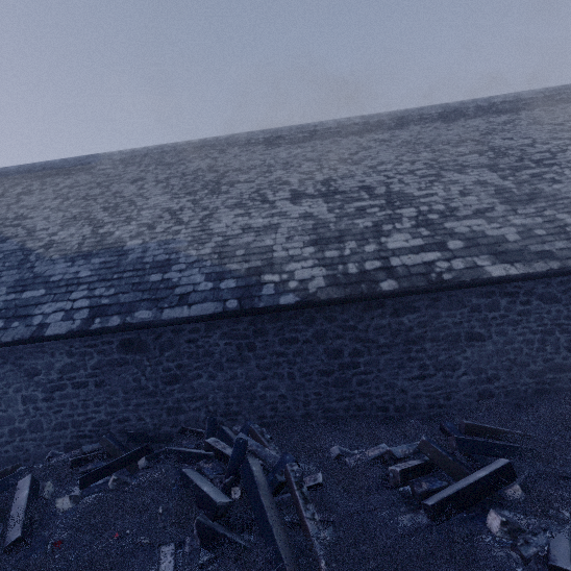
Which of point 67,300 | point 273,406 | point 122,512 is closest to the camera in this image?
point 122,512

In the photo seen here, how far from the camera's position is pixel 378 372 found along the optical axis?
22.6ft

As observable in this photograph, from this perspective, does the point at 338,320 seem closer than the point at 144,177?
Yes

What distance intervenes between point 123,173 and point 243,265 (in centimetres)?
745

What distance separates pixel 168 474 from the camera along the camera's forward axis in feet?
19.0

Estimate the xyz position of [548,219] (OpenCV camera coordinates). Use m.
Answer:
(5.98, -1.52, 7.46)

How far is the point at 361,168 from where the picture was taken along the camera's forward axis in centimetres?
1023

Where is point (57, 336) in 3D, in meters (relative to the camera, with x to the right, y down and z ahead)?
(-4.68, 1.02, 6.96)

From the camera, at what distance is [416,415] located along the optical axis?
273 inches

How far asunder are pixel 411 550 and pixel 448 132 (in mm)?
12066

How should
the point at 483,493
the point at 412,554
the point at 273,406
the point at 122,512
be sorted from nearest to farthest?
the point at 412,554
the point at 483,493
the point at 122,512
the point at 273,406

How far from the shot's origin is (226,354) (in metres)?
7.01

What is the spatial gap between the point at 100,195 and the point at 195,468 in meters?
9.07

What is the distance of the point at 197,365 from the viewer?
7058 mm

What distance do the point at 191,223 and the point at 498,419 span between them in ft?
26.8

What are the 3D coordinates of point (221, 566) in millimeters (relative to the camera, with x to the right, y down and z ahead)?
(-725, 3169, 3959)

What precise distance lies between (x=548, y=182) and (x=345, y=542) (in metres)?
9.42

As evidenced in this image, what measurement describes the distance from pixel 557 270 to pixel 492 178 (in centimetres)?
368

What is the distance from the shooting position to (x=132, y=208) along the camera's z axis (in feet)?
32.7

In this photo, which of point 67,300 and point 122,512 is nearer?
point 122,512

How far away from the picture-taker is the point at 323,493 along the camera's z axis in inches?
193

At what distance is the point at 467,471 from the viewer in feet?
15.9
